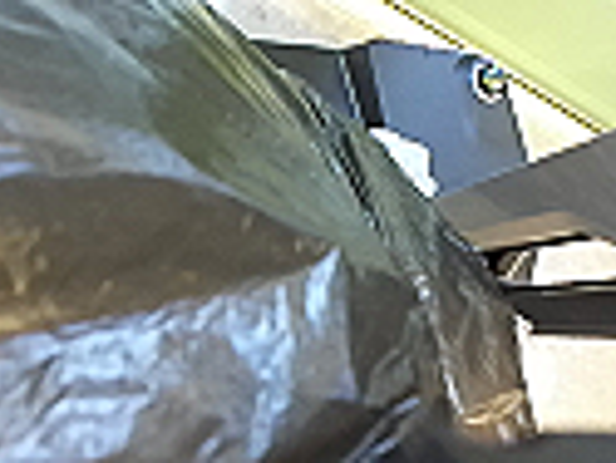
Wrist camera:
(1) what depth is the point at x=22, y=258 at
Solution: 0.083 m from the camera.
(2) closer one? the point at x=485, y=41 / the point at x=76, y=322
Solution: The point at x=76, y=322 is the nearer one.
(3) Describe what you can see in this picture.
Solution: Shiny, dark, see-through plastic fills much of the left and lower part of the blurry view. Behind it on the right are dark grey flat-sided parts, one with a small round bright fitting, and some pale surfaces. A pale green area shows in the top right corner.
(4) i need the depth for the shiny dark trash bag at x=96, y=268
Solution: About 0.088 m from the camera.
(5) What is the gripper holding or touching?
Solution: It isn't clear whether the gripper is holding anything, though shiny dark plastic is right in front of the camera.
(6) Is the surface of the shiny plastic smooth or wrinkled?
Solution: The shiny plastic is wrinkled, with many creases catching the light.
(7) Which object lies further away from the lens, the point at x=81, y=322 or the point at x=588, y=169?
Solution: Looks like the point at x=588, y=169.
